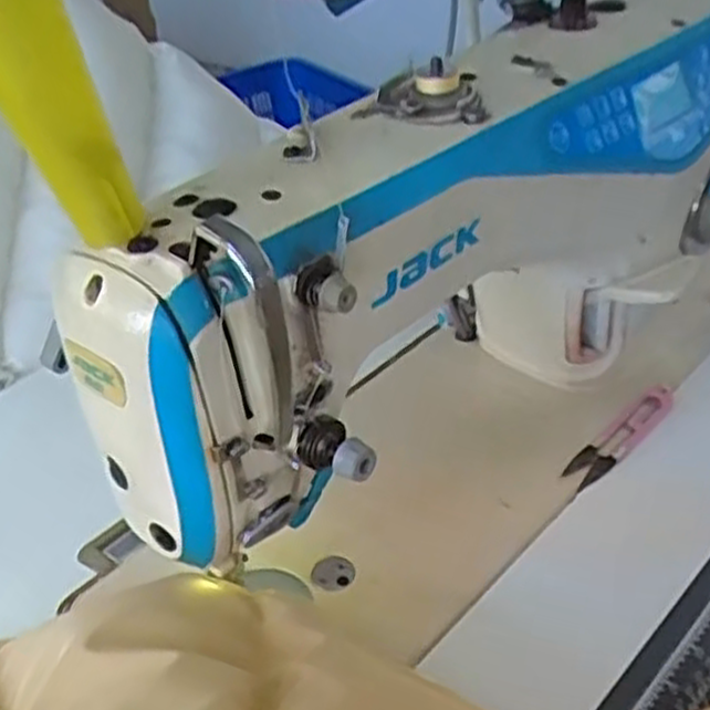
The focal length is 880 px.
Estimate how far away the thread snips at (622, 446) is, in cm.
55.7
